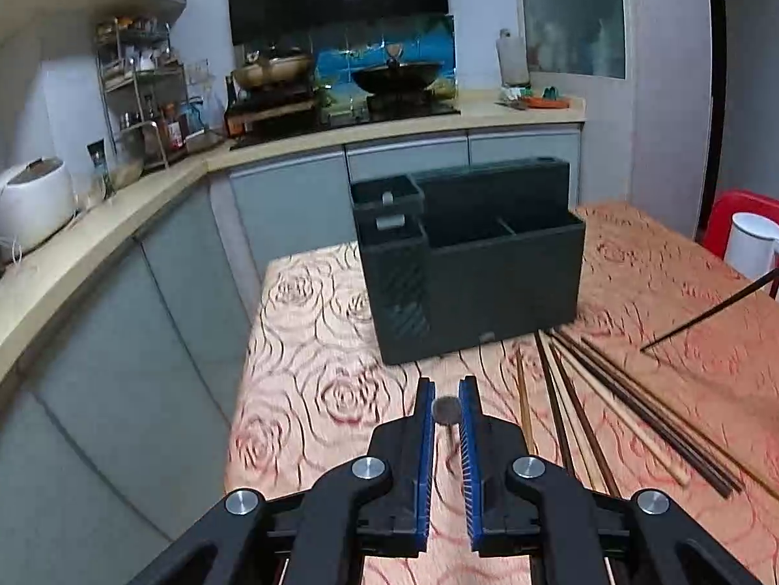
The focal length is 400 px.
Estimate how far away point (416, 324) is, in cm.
36.4
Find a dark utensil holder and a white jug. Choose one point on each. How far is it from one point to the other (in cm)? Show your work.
Dark utensil holder: at (472, 255), depth ≈ 34.1 cm
White jug: at (758, 240), depth ≈ 64.0 cm
Offset across the image ≈ 64.0 cm
Depth offset = 64.0 - 34.1 = 29.9 cm
Total distance = sqrt(offset across the image^2 + depth offset^2) = sqrt(64.0^2 + 29.9^2) = 70.6 cm
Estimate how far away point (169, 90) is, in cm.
117.5
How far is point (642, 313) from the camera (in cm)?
41.9
